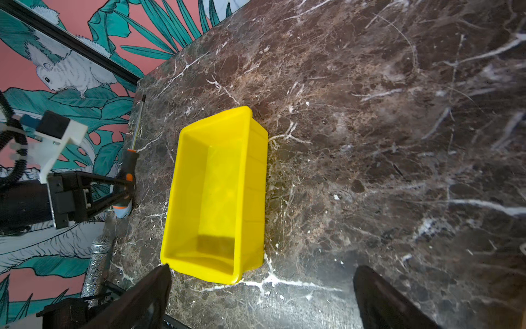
Work out how far the gripper fingertips are from the yellow bin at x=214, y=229.
Answer: 28.7 cm
Estimate the distance between the fingertips and the screwdriver.
Answer: 33.3 cm
